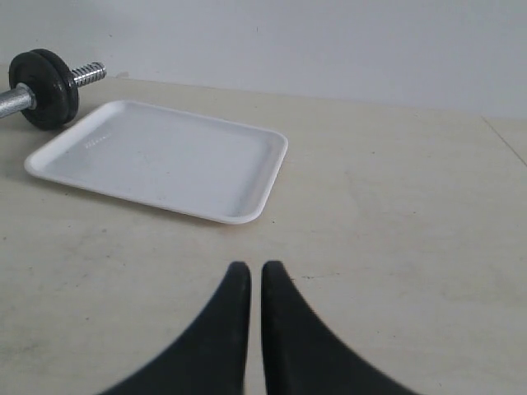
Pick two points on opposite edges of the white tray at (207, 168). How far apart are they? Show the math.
Real size ~ 26.2 cm
Edge pixels: (60, 135), (274, 182)
Apparent size = sqrt((274 - 60)**2 + (182 - 135)**2) = 219 px
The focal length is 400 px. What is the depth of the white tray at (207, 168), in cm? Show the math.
Depth = focal length * real size / apparent size = 400 * 26.2 / 219 = 47.9 cm
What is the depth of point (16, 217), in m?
0.38
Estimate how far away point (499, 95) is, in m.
0.66
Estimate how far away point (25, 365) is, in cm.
26.6
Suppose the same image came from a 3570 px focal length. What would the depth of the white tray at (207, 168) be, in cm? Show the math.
Depth = focal length * real size / apparent size = 3570 * 26.2 / 219 = 427.1 cm
